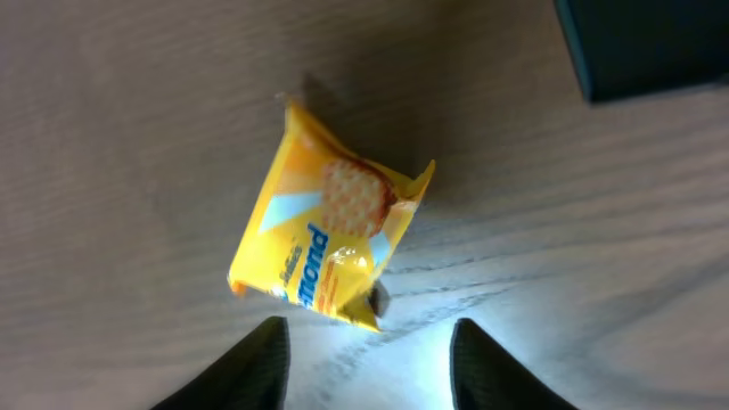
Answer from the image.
Getting the fingertips onto the yellow-orange snack packet near (337, 203) requires moving 1 cm to the left, 2 cm up and 4 cm forward.
